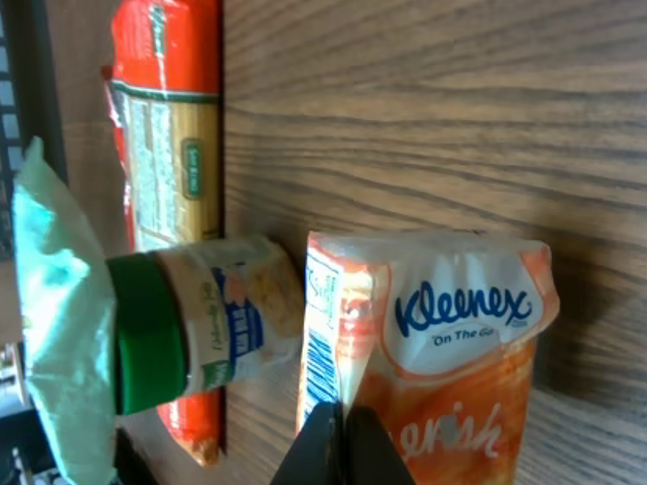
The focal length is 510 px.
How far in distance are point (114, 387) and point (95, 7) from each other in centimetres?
37.0

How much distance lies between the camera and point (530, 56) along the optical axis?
0.132m

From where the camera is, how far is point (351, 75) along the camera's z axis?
0.190 m

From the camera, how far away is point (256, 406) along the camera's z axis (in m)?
0.304

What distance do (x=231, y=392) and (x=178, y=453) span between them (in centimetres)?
15.7

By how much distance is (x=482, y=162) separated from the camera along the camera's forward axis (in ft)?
0.489

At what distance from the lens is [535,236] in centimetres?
13.9

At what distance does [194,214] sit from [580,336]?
0.698ft

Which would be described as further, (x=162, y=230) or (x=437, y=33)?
(x=162, y=230)

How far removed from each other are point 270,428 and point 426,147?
0.198 meters

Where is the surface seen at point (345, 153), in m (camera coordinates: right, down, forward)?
(0.009, -0.035, 0.200)

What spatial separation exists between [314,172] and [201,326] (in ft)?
0.260

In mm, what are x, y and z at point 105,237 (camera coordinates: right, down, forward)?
(-226, -5, 536)

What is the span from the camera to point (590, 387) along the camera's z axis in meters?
0.132

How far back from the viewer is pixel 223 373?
218mm

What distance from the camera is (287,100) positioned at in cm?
22.7

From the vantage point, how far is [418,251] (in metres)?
0.093

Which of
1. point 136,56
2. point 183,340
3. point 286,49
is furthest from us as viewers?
point 136,56

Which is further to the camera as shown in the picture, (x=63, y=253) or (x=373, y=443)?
(x=63, y=253)

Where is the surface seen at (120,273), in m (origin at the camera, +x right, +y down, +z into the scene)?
(-0.079, 0.012, 0.202)

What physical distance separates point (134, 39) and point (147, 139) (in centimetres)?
5.1

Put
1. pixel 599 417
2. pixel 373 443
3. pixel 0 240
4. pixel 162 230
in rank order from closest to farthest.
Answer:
1. pixel 373 443
2. pixel 599 417
3. pixel 162 230
4. pixel 0 240
